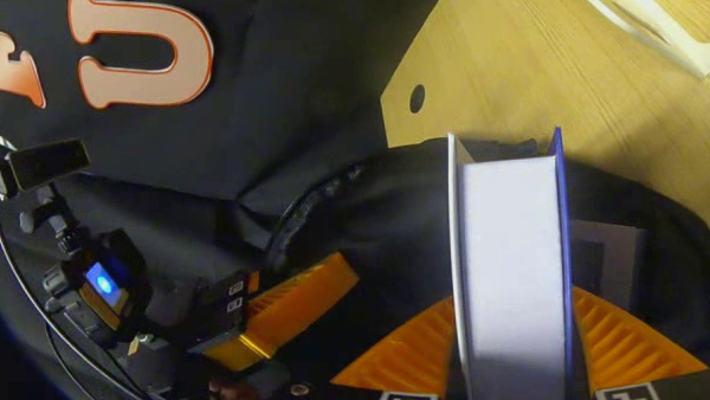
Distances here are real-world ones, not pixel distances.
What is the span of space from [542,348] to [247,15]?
63.5 cm

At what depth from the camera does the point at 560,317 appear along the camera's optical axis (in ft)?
0.306

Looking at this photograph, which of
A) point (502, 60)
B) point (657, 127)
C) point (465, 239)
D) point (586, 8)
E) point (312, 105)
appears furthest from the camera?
point (312, 105)

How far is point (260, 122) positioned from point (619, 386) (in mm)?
848

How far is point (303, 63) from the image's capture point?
685 mm

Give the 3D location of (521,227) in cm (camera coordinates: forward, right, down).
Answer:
(10.2, 4.7, 1.0)

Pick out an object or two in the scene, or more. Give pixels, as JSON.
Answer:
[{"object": "open schoolbag", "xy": [381, 208]}]

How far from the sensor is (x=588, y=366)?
79 mm

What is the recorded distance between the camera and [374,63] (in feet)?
2.410

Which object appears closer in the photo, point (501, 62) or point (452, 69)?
point (501, 62)

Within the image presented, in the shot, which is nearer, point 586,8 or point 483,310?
point 483,310

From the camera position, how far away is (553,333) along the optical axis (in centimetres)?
9.4

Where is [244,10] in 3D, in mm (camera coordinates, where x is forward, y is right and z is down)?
(531, -208, -321)

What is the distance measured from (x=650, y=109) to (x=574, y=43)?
126 millimetres

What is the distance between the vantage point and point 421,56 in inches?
25.62

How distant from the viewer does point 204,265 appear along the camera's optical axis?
84.0 centimetres

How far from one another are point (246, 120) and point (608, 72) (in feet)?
2.373

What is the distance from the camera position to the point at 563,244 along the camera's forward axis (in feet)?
0.309
